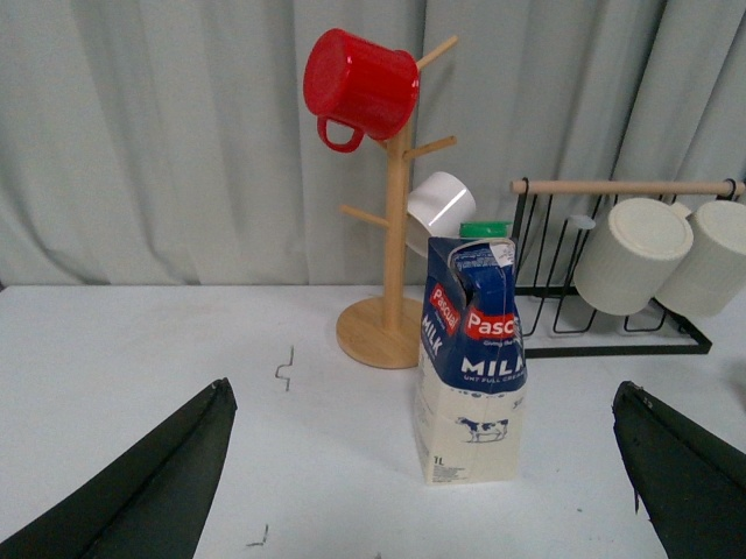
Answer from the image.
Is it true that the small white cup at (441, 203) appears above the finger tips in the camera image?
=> Yes.
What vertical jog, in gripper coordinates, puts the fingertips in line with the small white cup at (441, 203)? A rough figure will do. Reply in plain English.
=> In the end effector's frame, the vertical correction needed to align with the small white cup at (441, 203) is 91 mm down.
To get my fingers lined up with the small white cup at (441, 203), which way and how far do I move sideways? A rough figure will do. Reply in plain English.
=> Centering the tool tip on the small white cup at (441, 203) calls for a sideways translation of 60 mm to the right.
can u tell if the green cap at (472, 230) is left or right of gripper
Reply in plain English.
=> The green cap at (472, 230) is positioned to the gripper's right.
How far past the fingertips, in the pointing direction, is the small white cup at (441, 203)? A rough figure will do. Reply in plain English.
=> In the pointing direction, the distance still to close between the jaws and the small white cup at (441, 203) is 367 mm.
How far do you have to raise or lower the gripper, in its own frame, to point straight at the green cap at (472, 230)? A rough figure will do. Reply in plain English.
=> For the arm to point straight at the green cap at (472, 230), its up/down shift in the end effector's frame is 49 mm down.
